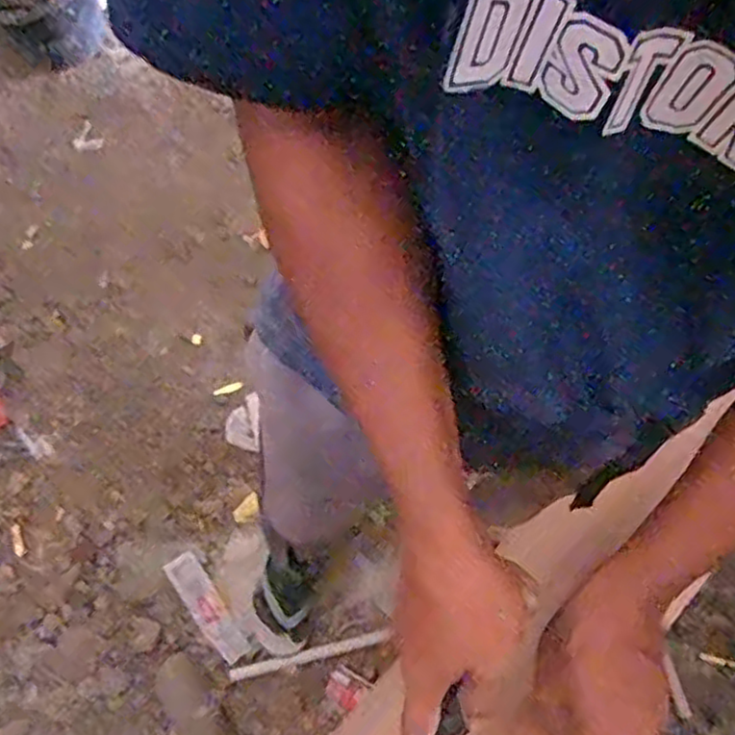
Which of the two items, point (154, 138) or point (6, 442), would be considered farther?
point (154, 138)

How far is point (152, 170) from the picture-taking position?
4.725ft

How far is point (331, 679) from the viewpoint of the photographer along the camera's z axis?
115.2cm

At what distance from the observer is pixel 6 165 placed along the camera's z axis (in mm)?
1430

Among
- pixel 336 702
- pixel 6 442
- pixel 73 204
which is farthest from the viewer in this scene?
pixel 73 204

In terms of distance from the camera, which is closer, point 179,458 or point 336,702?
point 336,702

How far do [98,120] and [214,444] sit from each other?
0.683 m

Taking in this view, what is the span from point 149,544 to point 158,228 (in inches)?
24.74

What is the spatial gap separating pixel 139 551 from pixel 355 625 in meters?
0.396

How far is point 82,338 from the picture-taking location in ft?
4.424

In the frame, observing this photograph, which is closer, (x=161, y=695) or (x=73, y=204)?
(x=161, y=695)

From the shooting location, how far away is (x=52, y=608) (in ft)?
3.895

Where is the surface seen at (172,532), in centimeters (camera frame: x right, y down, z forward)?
(-34.0, 28.8, 123.4)

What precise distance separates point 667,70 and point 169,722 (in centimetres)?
120.9

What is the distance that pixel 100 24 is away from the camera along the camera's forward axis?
4.757 ft

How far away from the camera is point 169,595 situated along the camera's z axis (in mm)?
1212

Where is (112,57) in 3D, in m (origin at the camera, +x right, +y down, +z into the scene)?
(-0.538, -0.654, 1.489)

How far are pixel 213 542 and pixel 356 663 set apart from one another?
1.032 feet

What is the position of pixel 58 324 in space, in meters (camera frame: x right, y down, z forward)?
(-0.586, -0.081, 1.339)

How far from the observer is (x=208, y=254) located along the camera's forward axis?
4.728 feet

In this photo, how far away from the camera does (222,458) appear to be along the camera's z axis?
1290 millimetres

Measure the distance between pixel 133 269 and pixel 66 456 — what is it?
387 mm

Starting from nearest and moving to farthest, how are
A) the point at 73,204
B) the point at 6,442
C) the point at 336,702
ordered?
the point at 336,702 < the point at 6,442 < the point at 73,204
